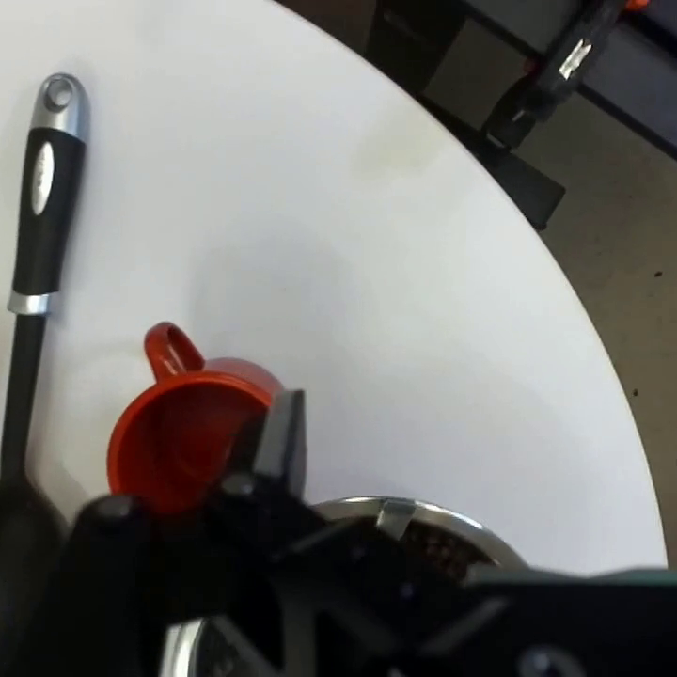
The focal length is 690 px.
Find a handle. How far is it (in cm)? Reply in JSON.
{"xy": [54, 161], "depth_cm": 36.3}
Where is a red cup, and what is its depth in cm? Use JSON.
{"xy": [187, 415], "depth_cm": 40.4}
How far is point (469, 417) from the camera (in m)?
0.411
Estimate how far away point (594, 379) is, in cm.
41.0
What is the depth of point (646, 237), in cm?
116.0
